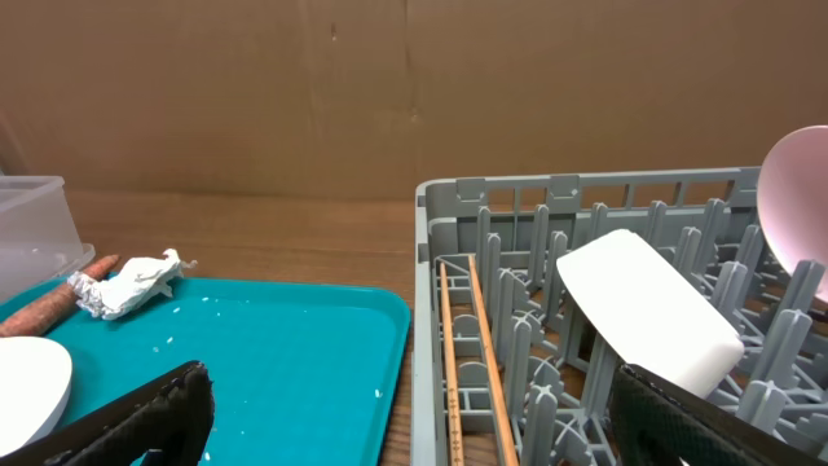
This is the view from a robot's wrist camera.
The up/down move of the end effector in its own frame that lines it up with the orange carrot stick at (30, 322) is 16.0 centimeters down.
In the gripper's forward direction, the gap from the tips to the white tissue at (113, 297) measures 25.6 centimeters.
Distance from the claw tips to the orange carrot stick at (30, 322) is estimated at 44.6 centimeters.
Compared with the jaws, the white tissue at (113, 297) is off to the left.
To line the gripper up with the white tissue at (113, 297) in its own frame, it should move 28.1 centimeters left and 14.7 centimeters down.
